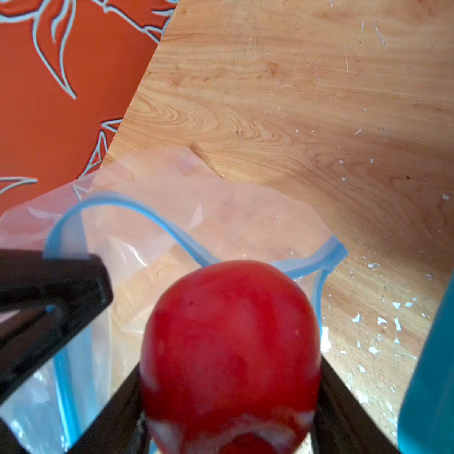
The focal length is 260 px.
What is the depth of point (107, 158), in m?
0.495
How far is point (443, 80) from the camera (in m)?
0.226
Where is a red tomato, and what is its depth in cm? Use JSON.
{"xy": [232, 356], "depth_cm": 6.5}
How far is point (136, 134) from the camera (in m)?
0.461
